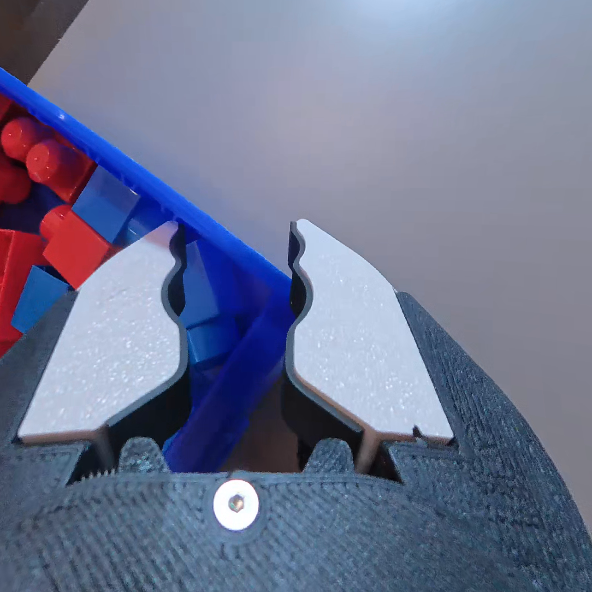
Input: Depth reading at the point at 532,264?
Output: 17.1 cm
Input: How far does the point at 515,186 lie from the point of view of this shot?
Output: 17.2 cm
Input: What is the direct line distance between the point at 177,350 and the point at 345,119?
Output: 16.2 cm
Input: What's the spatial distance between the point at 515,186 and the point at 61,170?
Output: 22.6 cm
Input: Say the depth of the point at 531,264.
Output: 17.1 cm
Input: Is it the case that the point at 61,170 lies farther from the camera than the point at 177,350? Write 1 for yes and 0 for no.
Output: 1
